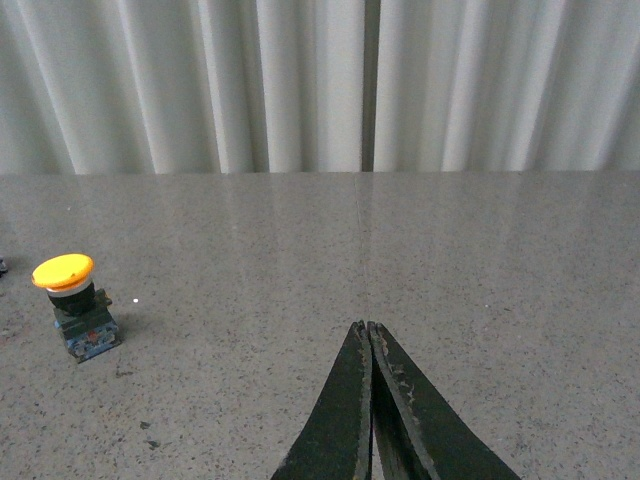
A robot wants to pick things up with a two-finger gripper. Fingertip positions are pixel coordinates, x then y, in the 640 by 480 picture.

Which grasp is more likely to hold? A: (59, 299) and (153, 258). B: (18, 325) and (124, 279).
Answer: B

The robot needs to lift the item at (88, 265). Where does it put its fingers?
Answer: [[23, 322], [120, 282]]

